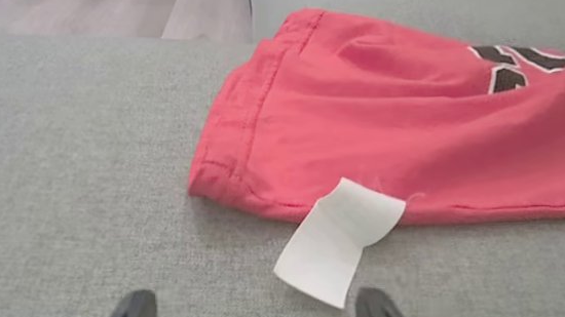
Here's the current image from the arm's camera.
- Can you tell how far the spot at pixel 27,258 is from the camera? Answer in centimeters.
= 16.0
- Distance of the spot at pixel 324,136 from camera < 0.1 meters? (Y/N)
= N
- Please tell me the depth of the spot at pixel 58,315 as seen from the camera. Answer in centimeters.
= 14.2
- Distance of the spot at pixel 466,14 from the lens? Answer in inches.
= 24.7
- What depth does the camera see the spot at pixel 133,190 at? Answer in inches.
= 7.7
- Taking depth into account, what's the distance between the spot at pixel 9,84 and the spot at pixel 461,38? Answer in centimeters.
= 47.4
